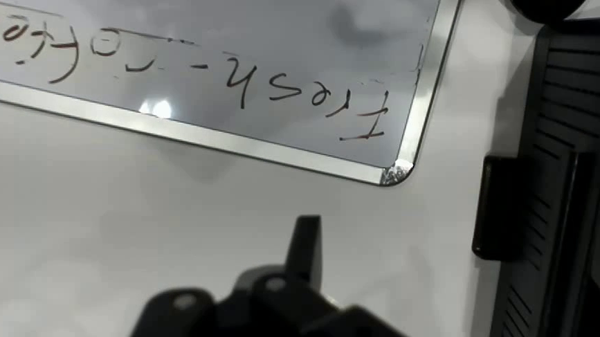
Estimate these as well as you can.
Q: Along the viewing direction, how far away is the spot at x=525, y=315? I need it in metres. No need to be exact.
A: 0.30 meters.
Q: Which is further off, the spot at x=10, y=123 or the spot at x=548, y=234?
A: The spot at x=10, y=123.
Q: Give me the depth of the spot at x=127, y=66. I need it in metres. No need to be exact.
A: 0.33 meters.
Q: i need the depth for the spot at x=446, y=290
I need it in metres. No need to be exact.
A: 0.36 meters.
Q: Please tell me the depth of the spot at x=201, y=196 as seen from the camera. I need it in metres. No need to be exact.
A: 0.36 meters.
